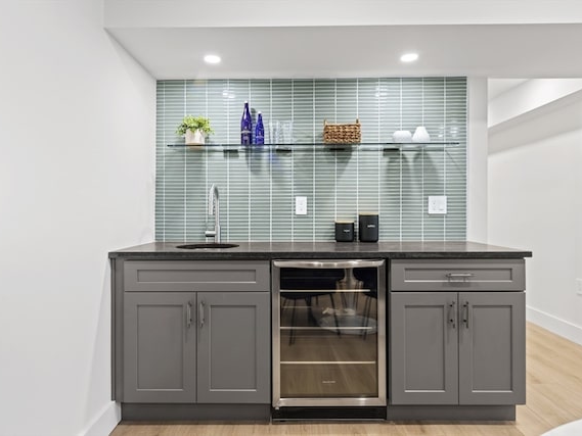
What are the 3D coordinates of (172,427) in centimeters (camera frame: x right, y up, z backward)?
(-64, -114, -217)

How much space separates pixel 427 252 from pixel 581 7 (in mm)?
1425

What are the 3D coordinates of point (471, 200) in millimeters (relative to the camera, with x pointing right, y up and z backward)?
(1257, 122, -2855)

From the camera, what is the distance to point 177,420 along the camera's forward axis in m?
2.23

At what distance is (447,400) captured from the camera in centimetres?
218

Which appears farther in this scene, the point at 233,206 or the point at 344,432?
the point at 233,206

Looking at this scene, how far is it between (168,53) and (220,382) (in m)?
1.90

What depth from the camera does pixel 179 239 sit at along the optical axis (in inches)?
112

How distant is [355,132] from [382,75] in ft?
1.54

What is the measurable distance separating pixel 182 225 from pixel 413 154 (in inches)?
67.1

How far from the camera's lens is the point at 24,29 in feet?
4.65

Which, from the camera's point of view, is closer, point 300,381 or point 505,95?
point 300,381

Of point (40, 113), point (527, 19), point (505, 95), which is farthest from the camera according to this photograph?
point (505, 95)

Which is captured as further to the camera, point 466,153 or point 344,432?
point 466,153

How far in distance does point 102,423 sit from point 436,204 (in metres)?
2.42

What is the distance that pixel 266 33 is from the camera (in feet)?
6.93

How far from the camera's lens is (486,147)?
113 inches

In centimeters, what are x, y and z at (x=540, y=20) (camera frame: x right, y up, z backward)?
(124, 98, -204)

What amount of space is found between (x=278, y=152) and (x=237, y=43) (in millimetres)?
833

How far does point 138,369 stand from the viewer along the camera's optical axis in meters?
2.15

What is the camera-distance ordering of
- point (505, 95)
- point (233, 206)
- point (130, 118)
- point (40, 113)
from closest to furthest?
point (40, 113) < point (130, 118) < point (233, 206) < point (505, 95)

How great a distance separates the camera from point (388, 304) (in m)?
2.20

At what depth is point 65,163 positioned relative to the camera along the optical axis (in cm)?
170
